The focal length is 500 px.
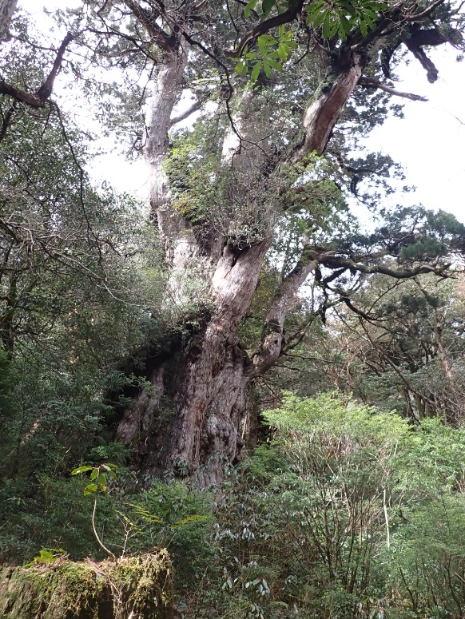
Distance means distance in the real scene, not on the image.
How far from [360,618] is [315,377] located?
9.37 metres

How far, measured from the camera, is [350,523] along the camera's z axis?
611 cm

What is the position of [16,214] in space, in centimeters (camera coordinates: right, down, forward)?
(-240, -105, 569)

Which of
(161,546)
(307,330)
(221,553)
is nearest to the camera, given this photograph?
(161,546)

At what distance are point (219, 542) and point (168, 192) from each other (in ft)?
24.5

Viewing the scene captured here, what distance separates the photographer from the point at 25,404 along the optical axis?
259 inches

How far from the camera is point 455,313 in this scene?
16.4 m

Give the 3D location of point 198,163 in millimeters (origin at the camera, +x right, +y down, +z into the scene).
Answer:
(-670, -2918, 10185)

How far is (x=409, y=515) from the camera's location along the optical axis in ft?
22.0

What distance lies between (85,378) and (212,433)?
2448mm

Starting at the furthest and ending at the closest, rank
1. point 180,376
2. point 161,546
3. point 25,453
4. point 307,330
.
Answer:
point 307,330, point 180,376, point 25,453, point 161,546

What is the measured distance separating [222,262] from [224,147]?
285 centimetres

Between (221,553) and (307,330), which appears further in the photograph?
(307,330)

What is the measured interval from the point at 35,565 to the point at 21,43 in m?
6.40

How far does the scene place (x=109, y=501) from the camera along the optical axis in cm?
533

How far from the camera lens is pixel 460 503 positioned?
6010 millimetres

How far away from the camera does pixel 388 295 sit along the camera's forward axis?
1587 cm

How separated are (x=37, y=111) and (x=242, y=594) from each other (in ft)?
20.4

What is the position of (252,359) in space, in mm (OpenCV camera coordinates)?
(427, 1031, 10193)

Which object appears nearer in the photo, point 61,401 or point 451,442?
point 61,401

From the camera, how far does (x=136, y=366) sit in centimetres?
881

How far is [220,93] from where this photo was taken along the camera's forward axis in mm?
9546

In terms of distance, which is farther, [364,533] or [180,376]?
[180,376]
